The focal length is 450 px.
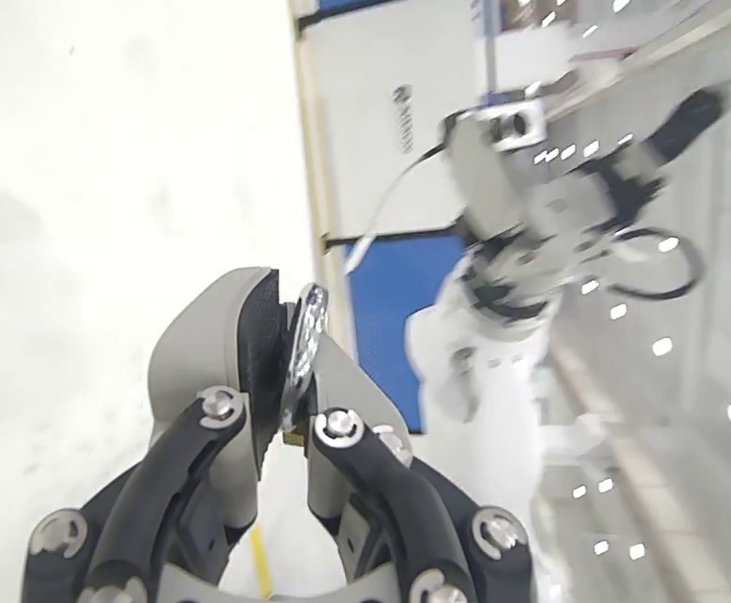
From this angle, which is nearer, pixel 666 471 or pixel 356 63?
pixel 356 63

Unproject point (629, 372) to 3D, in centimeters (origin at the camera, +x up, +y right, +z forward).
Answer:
(-95.3, 349.6, 648.1)

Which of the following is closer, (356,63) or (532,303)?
(532,303)

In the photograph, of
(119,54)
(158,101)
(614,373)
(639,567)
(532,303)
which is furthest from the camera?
(614,373)

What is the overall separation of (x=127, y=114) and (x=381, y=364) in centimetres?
321.3

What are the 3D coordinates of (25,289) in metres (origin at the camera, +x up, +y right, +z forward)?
(0.006, -0.149, 0.175)

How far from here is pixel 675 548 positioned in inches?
217.99

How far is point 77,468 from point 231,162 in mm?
279

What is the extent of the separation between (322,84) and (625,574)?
646.0cm

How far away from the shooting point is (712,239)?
5.31 meters

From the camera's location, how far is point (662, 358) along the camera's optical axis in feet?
19.77

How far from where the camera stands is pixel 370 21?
9.462 feet

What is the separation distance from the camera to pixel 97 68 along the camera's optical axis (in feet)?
0.73

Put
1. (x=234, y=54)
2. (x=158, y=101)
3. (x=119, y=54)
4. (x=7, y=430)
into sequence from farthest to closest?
1. (x=234, y=54)
2. (x=158, y=101)
3. (x=119, y=54)
4. (x=7, y=430)

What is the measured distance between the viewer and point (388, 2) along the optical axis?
2832 millimetres

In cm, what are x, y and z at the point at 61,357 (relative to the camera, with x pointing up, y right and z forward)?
(-2.7, -14.6, 19.5)

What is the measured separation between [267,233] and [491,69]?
290.8cm

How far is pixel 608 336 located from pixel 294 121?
274.51 inches

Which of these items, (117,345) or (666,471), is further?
(666,471)

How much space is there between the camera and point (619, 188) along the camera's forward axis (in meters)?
0.26

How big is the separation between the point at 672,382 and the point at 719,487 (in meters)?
1.27

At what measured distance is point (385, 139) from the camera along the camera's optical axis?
3.08 metres

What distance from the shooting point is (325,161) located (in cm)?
321.7
